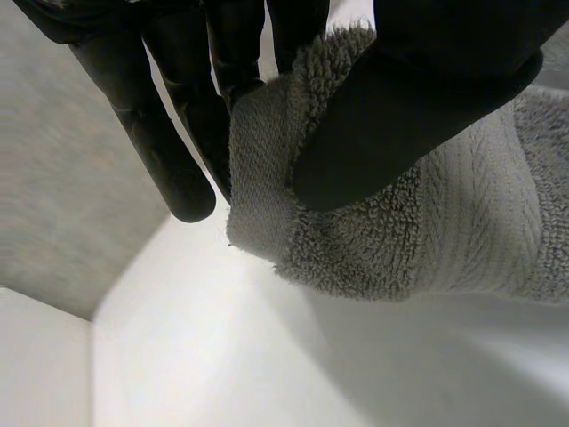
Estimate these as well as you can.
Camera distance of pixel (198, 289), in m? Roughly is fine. 0.46
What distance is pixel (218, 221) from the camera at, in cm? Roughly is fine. 52
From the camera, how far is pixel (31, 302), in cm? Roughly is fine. 58
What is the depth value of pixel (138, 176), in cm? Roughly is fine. 62
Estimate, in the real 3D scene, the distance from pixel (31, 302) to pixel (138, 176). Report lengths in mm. 272
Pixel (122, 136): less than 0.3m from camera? no
